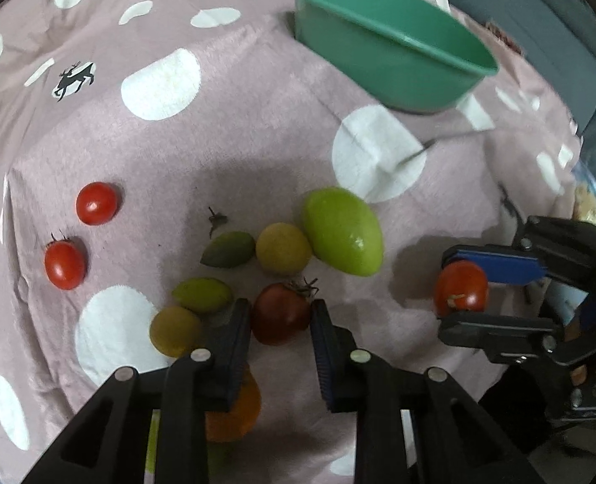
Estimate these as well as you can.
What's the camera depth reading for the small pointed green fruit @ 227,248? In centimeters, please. 12.8 centimetres
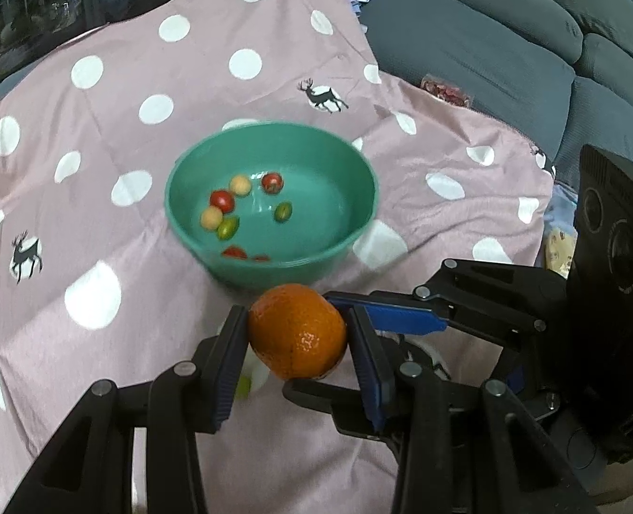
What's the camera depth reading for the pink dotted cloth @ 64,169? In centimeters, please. 34.6 centimetres
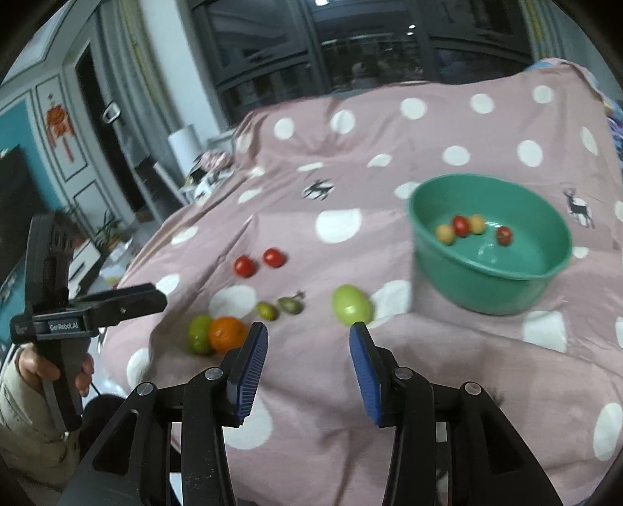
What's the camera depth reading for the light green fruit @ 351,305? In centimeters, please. 22.3 centimetres
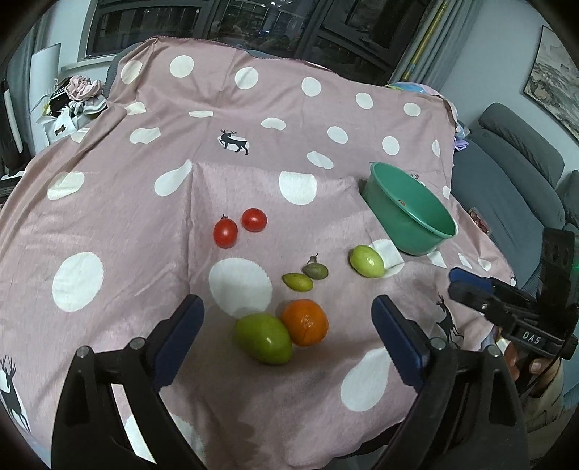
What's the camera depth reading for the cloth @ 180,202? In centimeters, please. 22.7 centimetres
